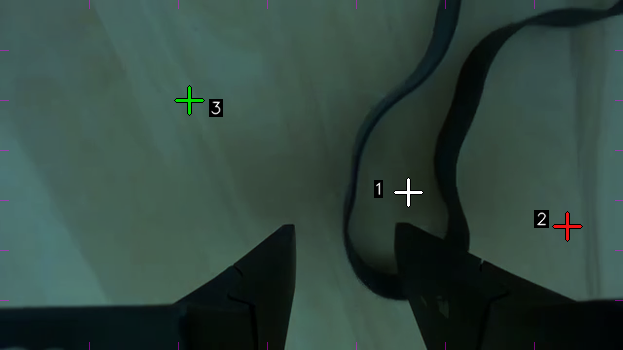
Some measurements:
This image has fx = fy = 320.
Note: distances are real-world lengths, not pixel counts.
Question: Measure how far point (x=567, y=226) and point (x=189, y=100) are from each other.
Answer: approx. 14.5 cm

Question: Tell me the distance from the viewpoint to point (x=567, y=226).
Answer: approx. 11.7 cm

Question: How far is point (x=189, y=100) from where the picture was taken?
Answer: approx. 10.8 cm

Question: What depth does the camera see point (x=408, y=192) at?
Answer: approx. 11.5 cm

